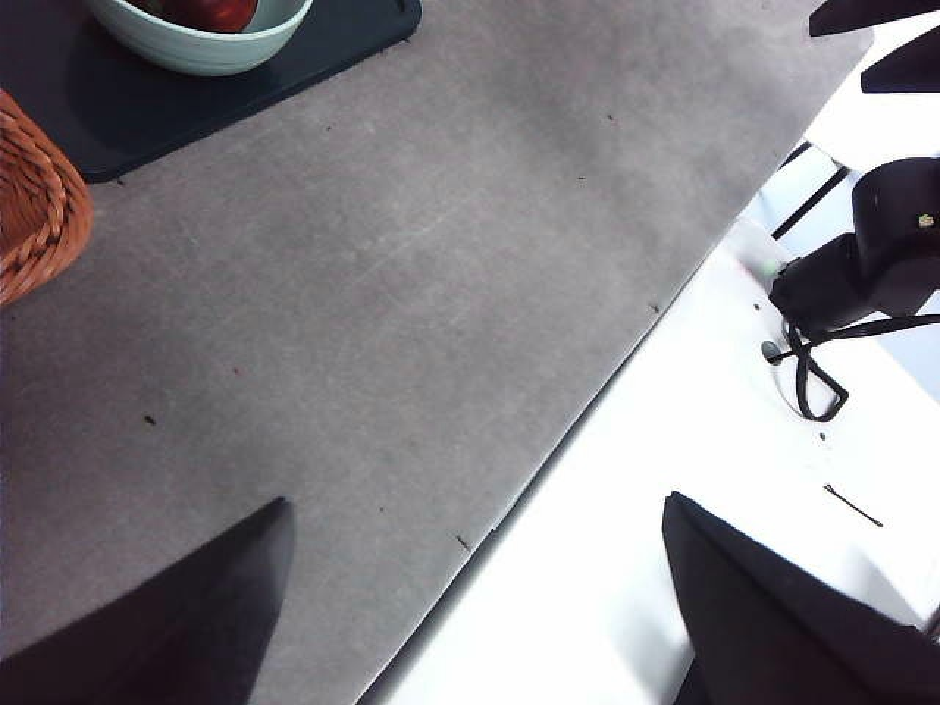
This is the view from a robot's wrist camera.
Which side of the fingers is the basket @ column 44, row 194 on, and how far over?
left 165 mm

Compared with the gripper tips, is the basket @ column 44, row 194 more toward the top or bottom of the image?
top

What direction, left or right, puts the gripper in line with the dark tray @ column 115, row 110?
left

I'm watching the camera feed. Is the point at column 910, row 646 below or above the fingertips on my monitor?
below

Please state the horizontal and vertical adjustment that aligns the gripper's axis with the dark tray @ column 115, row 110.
left 184 mm, up 67 mm

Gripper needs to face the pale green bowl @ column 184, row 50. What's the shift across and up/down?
left 143 mm, up 95 mm

